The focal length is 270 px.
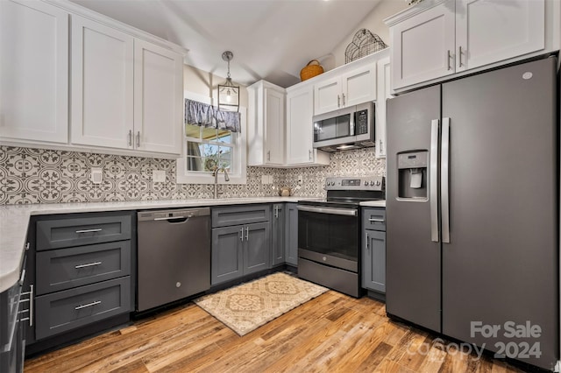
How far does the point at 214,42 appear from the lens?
298cm

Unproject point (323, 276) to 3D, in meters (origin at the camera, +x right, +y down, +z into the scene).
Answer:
(0.44, 0.94, 2.83)

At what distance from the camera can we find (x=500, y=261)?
1.63 m

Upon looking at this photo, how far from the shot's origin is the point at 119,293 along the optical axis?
2002 millimetres

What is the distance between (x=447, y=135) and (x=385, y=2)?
230cm

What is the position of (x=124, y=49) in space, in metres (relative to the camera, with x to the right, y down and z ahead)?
(-1.30, -1.15, 2.28)

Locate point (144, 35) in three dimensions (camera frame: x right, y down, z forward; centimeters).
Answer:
(-119, -132, 237)

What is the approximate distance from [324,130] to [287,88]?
3.00 feet

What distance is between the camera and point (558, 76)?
149 cm

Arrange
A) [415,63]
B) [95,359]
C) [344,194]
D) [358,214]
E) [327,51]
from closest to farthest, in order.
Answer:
[95,359] < [415,63] < [358,214] < [344,194] < [327,51]

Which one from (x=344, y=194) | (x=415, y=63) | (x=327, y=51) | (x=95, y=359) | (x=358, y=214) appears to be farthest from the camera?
(x=327, y=51)

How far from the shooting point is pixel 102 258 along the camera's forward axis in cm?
193

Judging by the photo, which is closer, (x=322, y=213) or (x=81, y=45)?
(x=81, y=45)

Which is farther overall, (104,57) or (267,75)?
(267,75)

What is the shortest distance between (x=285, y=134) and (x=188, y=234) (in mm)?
1984

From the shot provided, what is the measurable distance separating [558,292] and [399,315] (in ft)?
3.10

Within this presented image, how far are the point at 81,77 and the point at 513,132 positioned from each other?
2.95 metres

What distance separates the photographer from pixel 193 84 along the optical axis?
3189 millimetres

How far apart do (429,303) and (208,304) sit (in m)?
1.76

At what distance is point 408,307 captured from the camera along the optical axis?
6.61 feet

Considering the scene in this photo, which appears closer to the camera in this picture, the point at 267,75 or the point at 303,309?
the point at 303,309

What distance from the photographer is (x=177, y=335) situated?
1931 mm

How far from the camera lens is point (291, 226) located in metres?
3.22
